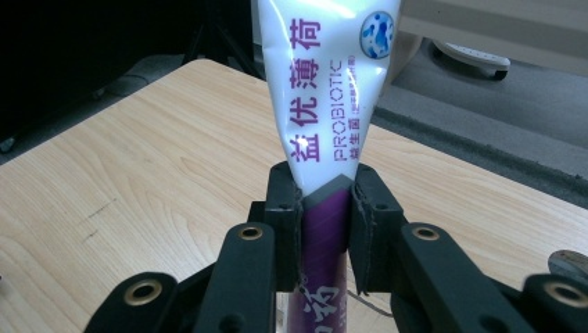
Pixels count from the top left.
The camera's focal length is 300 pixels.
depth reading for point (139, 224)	28.9 centimetres
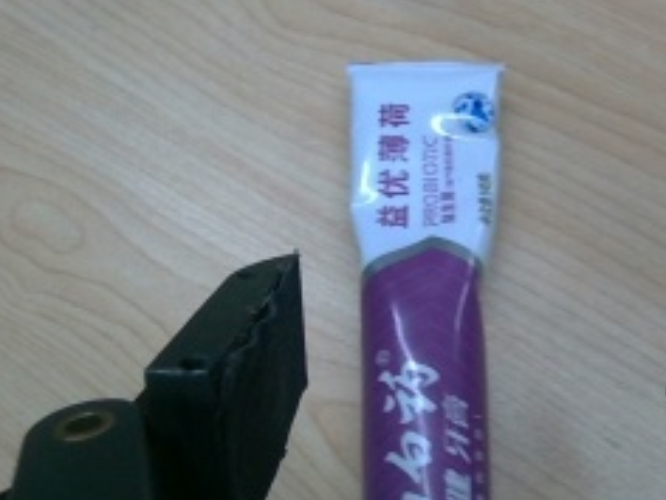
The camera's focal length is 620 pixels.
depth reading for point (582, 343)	15.3 centimetres
